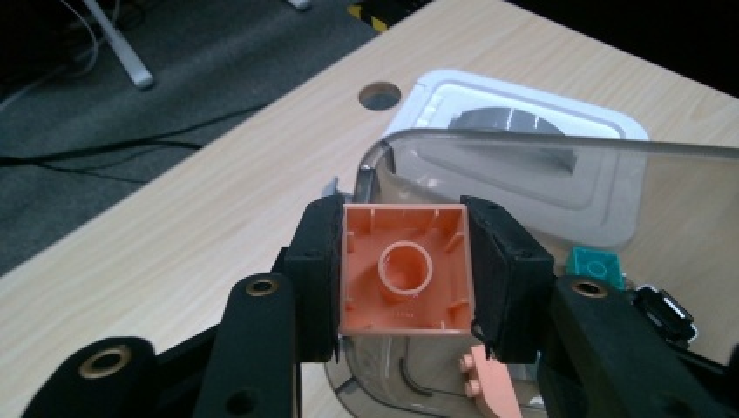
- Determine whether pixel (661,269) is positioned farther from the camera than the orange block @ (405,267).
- Yes
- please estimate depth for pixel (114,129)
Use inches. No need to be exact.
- Approximately 54 in
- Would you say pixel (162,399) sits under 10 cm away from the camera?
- Yes
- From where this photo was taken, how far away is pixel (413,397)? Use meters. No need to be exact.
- Approximately 0.27 m
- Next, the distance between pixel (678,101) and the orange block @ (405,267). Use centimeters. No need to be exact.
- Approximately 46 cm
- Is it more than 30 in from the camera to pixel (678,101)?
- No
